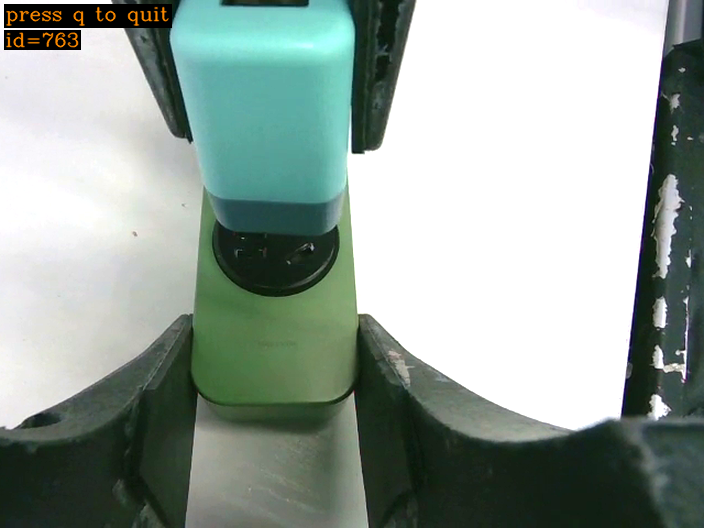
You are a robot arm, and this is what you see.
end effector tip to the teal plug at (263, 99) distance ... 9.1 cm
